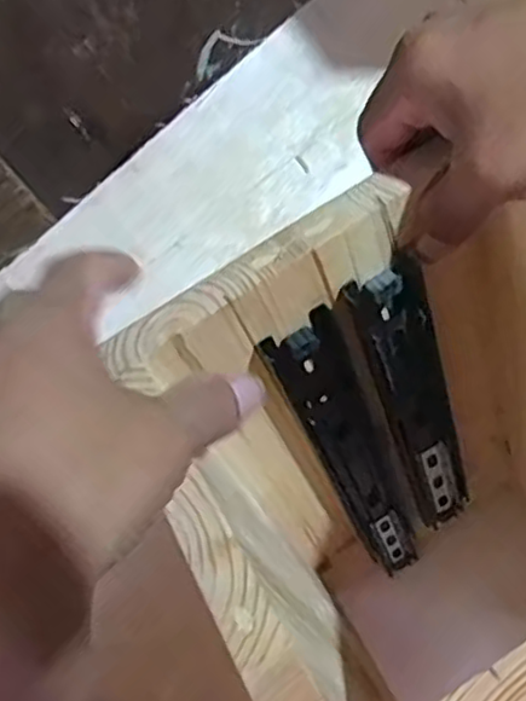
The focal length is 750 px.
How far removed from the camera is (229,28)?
3.426 feet

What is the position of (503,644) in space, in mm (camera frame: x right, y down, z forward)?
(174, 214, 513)

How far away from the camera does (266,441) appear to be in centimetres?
36.7

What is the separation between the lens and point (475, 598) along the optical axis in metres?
0.527

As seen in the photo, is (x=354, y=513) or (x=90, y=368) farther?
(x=354, y=513)

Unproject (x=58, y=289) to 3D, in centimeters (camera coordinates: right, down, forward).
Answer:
(-6.3, -1.8, 24.6)

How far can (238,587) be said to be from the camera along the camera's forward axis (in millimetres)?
226

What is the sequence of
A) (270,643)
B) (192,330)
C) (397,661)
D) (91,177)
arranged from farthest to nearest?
(91,177) > (397,661) > (192,330) > (270,643)

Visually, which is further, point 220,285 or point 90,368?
point 220,285

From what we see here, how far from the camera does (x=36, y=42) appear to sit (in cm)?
87.2

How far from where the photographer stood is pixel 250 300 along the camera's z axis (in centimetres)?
30.0

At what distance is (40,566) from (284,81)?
539 millimetres

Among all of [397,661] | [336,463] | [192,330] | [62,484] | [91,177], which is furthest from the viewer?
[91,177]

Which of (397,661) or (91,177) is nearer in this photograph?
(397,661)

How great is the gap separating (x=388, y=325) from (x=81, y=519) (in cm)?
19.4

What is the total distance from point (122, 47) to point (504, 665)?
0.922 meters

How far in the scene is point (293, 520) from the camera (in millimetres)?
430

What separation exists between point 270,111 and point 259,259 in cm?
36.6

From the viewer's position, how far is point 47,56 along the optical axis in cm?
89.4

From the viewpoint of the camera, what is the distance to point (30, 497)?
0.184 metres

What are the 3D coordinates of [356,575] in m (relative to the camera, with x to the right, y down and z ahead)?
(0.068, 0.166, 0.537)

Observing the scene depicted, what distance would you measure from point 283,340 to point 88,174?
818 millimetres

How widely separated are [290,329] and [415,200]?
0.073 m
